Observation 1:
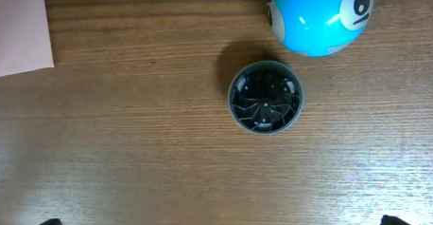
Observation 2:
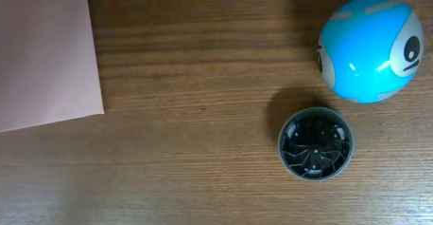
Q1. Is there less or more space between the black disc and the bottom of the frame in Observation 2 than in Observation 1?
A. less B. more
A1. A

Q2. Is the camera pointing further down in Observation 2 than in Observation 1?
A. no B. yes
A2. A

